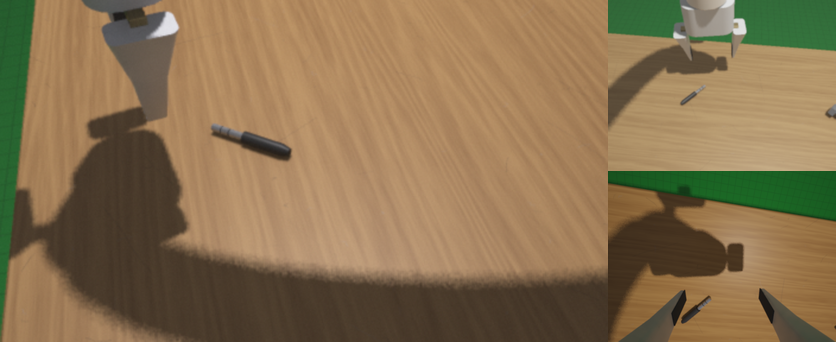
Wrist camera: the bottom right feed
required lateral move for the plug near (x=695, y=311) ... left
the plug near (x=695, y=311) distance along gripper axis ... 0.041m
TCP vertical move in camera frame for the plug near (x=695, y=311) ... down
